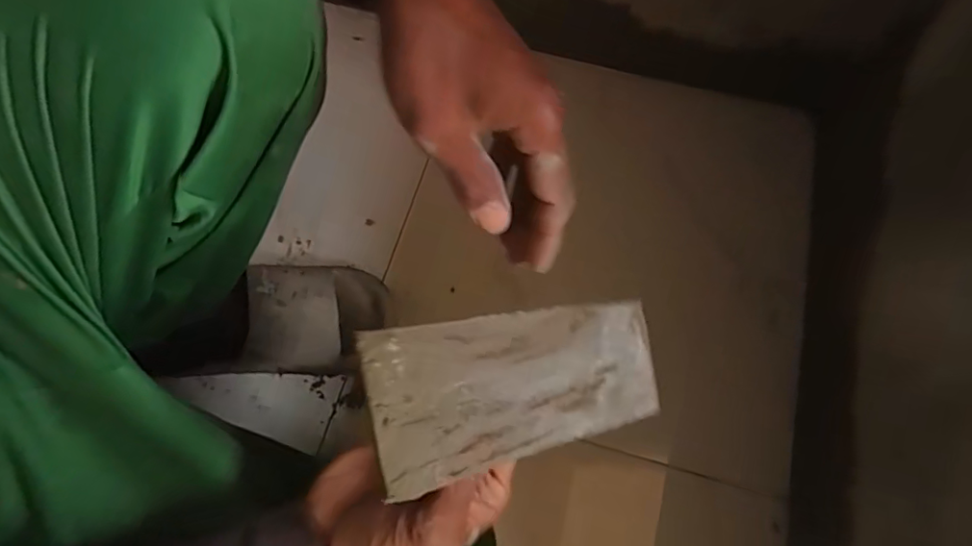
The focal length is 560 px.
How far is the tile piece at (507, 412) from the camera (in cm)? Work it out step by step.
Edges: (370, 414), (652, 358)
Real span ≈ 14.5 cm
Span in pixels = √((652 − 370)² + (414 − 358)²) = 288 px
Distance from the camera = focal length × real span ÷ span in pixels = 560 × 14.5 ÷ 288 = 28.2 cm
